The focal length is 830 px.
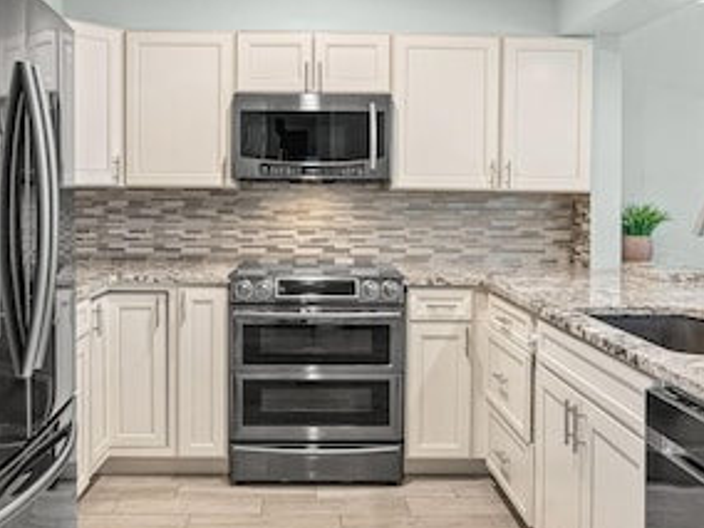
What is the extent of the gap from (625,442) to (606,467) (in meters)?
0.18

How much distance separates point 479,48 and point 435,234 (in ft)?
3.38

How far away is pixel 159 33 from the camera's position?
4.03 metres

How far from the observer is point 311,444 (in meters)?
3.85

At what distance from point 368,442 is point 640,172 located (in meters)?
2.29

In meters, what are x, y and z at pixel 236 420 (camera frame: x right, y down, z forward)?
(-0.53, 0.70, 3.84)

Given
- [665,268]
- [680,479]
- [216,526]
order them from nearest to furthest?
[680,479]
[216,526]
[665,268]

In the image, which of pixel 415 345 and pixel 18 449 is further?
pixel 415 345

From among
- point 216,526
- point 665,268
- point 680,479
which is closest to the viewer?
point 680,479

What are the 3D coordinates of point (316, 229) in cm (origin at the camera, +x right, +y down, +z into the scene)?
(-20, -19, 449)

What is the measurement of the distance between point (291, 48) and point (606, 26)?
153 centimetres

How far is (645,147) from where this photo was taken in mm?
4807

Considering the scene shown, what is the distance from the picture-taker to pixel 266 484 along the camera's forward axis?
387 centimetres

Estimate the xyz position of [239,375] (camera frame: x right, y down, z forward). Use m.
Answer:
(-0.52, 0.50, 3.82)

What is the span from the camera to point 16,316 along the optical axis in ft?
6.02

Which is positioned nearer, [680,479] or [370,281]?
[680,479]

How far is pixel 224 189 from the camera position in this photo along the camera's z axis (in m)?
4.33

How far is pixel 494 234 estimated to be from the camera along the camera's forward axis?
14.9 feet

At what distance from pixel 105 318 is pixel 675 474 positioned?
259cm

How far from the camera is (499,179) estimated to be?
13.7 ft

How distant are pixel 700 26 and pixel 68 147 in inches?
152

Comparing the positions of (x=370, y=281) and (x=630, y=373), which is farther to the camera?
(x=370, y=281)

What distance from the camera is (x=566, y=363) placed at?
261cm
